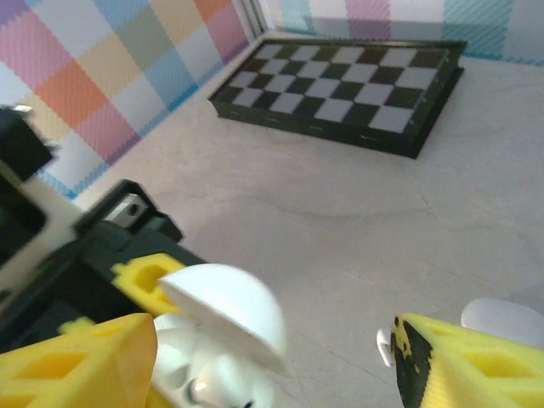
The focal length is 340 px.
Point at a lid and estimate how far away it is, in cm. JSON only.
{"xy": [229, 310], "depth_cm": 8.9}
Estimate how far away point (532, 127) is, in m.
0.381
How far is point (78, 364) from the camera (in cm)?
6.5
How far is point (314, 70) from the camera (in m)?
0.520
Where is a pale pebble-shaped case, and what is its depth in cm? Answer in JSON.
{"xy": [501, 319], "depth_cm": 26.1}
